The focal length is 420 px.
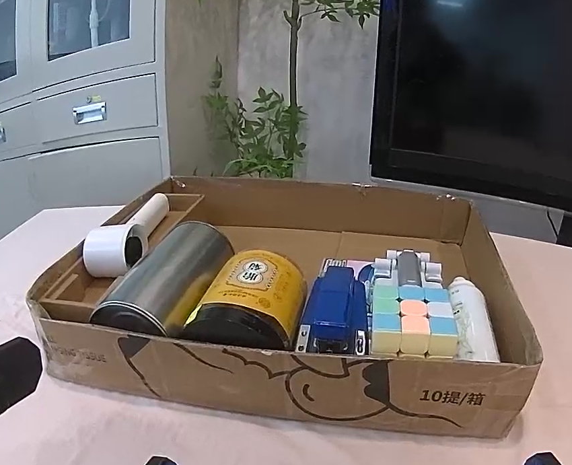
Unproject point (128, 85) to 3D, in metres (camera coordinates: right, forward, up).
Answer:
(-0.384, 0.922, 0.371)

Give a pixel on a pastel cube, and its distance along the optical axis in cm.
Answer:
(412,324), 32.1 cm

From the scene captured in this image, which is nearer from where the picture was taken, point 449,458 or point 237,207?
point 449,458

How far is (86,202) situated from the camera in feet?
3.479

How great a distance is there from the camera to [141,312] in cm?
34.7

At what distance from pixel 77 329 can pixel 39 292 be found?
10.2 cm

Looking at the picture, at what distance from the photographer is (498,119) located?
2.830 ft

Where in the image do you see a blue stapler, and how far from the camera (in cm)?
(336, 308), 36.2 cm

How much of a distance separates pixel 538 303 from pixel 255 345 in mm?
373

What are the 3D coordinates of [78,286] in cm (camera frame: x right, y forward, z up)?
(-24.2, 44.0, -4.8)

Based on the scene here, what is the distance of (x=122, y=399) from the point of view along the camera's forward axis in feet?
1.107

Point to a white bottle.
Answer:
[474, 317]

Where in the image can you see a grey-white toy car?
[406,268]

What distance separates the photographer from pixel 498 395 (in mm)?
266

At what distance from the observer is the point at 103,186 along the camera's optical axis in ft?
3.400

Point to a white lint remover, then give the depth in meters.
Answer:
(110,247), 0.456 meters

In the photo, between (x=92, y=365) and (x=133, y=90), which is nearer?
(x=92, y=365)

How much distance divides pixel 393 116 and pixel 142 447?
2.917ft

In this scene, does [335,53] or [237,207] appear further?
[335,53]

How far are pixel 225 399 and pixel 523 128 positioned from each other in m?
0.882

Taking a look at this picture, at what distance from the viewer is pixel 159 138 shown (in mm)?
963

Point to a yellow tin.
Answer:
(248, 301)

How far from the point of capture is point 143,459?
0.279 metres
